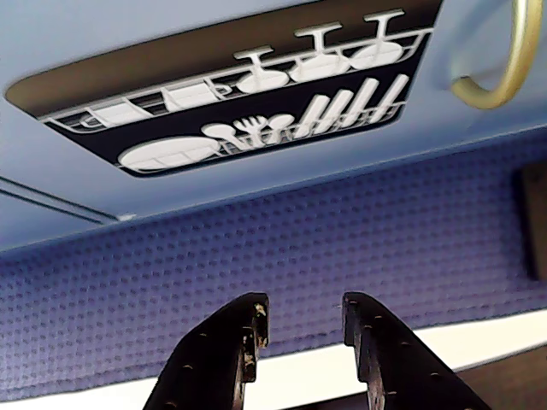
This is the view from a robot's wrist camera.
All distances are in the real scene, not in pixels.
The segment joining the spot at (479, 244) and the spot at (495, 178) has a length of 5.2 cm.
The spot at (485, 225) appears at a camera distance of 41.2 cm.
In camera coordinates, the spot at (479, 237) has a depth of 41.1 cm.
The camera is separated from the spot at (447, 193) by 41.7 cm.
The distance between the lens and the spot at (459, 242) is 41.2 cm.
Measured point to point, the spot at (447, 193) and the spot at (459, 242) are 3.7 cm apart.
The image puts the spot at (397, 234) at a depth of 41.5 cm.
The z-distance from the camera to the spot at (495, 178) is 41.7 cm.
